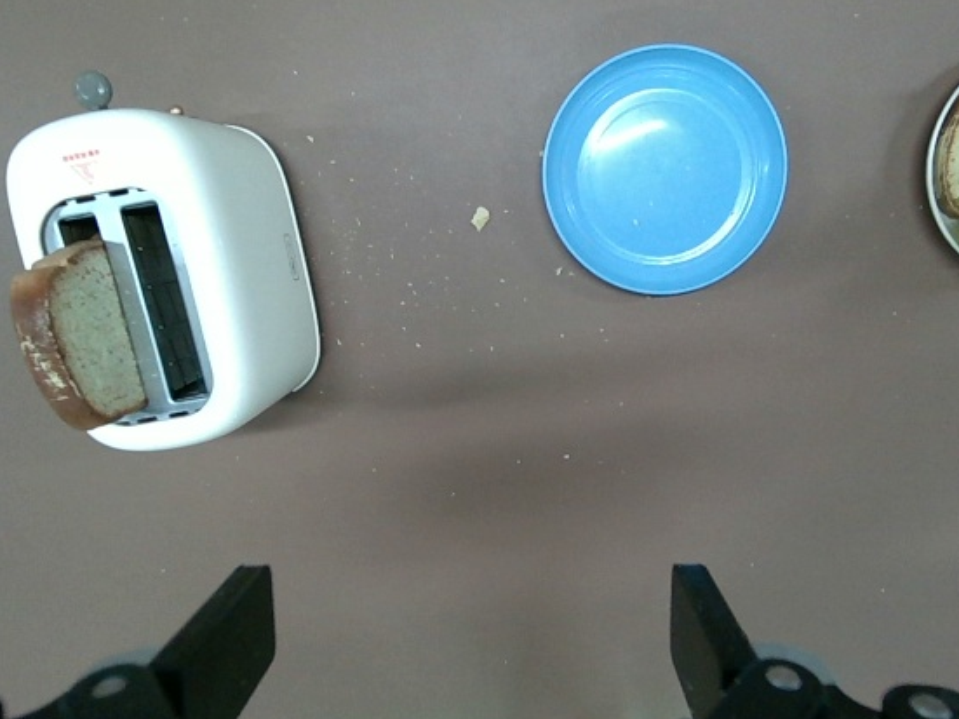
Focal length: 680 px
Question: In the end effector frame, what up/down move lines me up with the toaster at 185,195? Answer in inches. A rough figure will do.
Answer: Looks like 5 in up.

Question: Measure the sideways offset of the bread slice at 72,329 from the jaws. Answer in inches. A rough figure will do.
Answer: Just about 10 in left.

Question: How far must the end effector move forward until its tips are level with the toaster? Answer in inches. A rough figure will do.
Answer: Still 11 in.

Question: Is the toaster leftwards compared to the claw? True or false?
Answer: true

